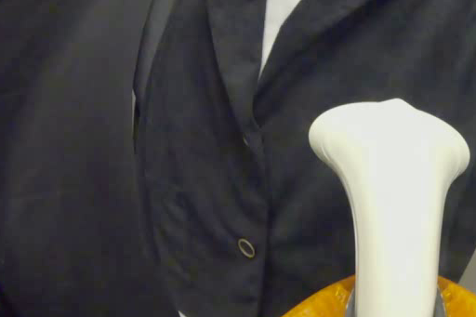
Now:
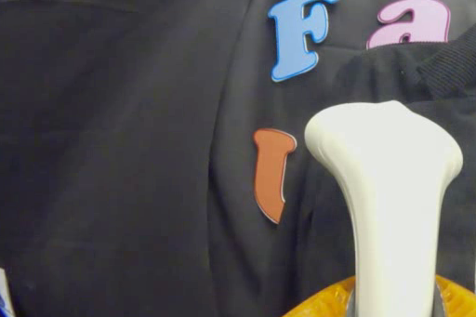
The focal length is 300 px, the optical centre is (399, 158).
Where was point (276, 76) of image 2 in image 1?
hidden
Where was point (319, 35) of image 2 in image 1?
out of view
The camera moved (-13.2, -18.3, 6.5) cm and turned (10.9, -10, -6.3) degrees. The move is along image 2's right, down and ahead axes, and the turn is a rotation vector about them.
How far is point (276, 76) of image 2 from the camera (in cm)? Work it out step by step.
Match in image 1: hidden, so can't triangulate
Estimated depth ≈ 76.9 cm
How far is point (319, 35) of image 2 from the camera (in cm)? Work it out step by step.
Match in image 1: out of view, so can't triangulate
Estimated depth ≈ 74.6 cm
